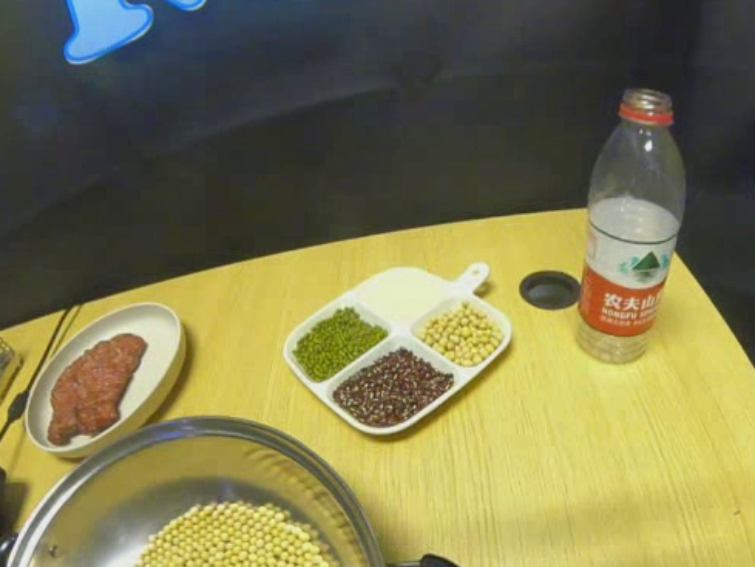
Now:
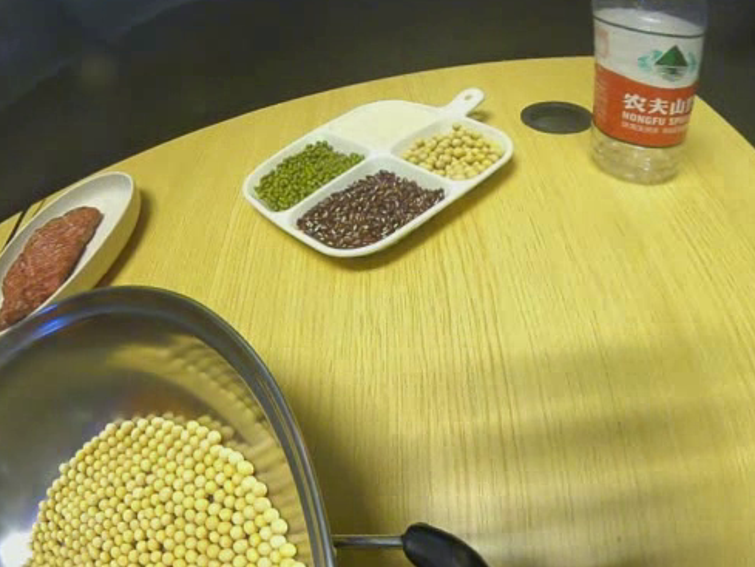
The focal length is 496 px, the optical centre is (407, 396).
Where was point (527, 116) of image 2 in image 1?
[524, 286]
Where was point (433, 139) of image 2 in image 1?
[444, 317]
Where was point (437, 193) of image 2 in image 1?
[448, 378]
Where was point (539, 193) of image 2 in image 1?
[530, 376]
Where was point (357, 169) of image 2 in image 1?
[382, 345]
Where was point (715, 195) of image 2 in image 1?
[675, 369]
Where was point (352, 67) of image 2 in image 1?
[374, 219]
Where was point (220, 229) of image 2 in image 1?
[261, 384]
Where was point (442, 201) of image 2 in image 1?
[452, 387]
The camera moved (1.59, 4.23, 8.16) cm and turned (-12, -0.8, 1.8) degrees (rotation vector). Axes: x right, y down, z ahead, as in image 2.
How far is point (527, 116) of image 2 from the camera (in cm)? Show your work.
In image 1: (524, 286)
Lens distortion: too large to triangulate
Depth: about 32.6 cm
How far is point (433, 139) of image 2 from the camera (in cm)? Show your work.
In image 1: (444, 317)
Lens distortion: too large to triangulate
Depth: about 31.0 cm
